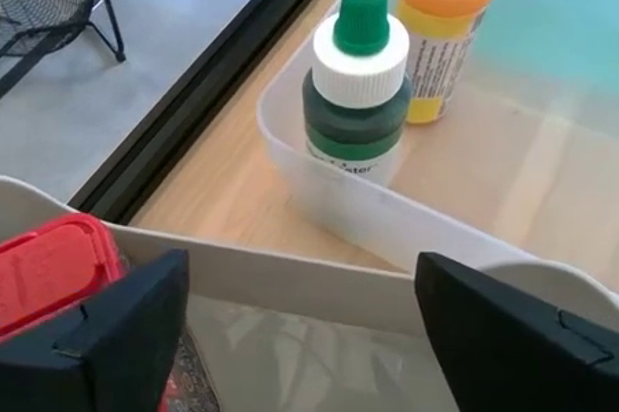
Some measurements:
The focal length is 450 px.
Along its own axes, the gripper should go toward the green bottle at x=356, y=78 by 2 centimeters right and 4 centimeters up.
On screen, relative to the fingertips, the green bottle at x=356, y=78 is higher.
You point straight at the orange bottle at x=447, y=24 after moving 6 centimeters right and 6 centimeters up.
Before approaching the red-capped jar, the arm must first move 7 centimeters left and 0 centimeters down.
